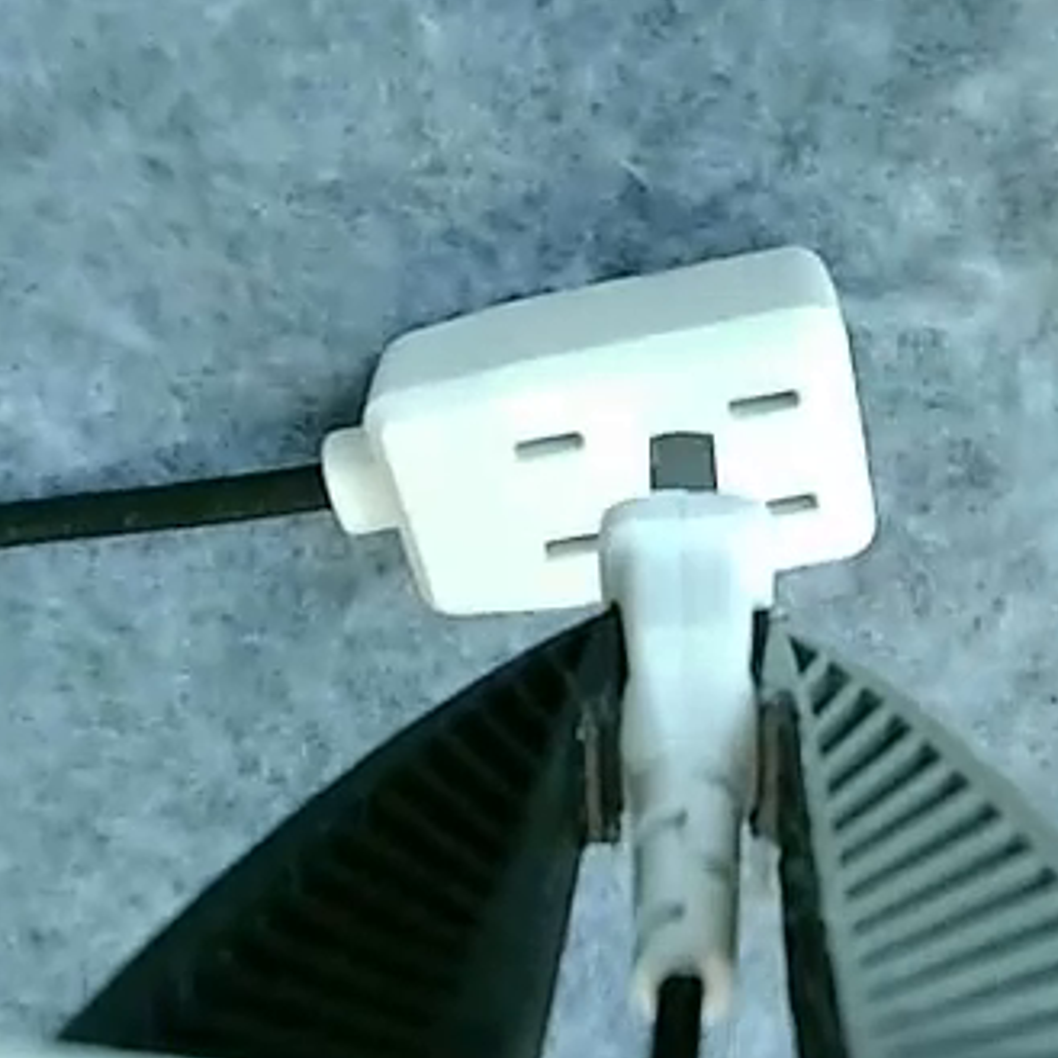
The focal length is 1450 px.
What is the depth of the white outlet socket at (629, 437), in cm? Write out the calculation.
Physical size ~ 6.4 cm
Edges: (330, 494), (858, 395)
Size in pixels = sqrt((858 - 330)**2 + (494 - 395)**2) = 537 px
Depth = focal length * physical size / size in pixels = 1450 * 6.4 / 537 = 17.3 cm
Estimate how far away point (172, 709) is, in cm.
18.7
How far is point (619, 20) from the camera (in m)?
0.162
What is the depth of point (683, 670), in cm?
12.8
